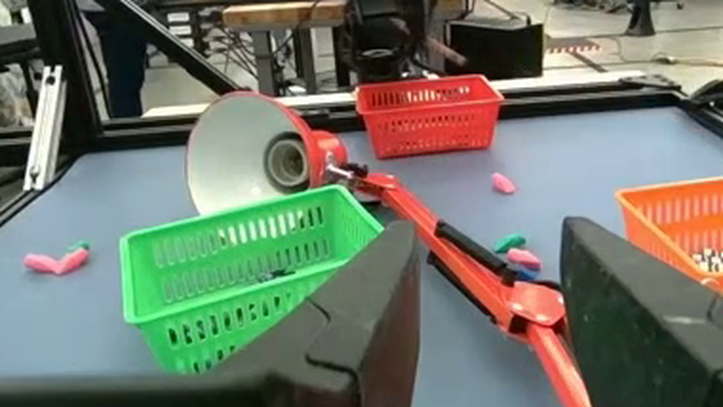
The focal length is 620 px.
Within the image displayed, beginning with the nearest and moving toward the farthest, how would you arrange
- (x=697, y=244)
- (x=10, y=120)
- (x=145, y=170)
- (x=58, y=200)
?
(x=697, y=244), (x=58, y=200), (x=145, y=170), (x=10, y=120)

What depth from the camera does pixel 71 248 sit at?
0.54 m

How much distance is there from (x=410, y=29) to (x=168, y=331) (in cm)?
41.1

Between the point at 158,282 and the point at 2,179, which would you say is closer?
the point at 158,282

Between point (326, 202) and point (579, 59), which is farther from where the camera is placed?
point (579, 59)

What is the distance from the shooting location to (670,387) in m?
0.07

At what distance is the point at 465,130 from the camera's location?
65.0cm

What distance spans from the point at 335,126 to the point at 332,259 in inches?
12.72

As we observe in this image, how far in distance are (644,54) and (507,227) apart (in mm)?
3842

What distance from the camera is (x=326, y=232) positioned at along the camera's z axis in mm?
464

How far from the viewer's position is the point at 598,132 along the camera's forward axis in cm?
67.2

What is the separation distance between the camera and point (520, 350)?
0.36 m

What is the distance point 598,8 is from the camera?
450.7 cm

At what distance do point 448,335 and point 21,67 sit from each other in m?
3.29

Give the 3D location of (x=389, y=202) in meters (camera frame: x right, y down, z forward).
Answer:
(0.024, -0.001, 0.511)

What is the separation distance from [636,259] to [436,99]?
0.65m

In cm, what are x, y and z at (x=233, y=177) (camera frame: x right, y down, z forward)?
(-10.8, -2.3, 54.3)

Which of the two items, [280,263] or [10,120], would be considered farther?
[10,120]

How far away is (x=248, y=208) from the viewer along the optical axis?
44.0 cm

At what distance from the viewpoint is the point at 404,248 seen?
0.09 metres

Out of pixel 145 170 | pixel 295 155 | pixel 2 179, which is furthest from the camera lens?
pixel 2 179

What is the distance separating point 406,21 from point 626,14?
14.596 feet

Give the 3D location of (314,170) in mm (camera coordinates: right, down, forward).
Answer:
(-36, -27, 503)
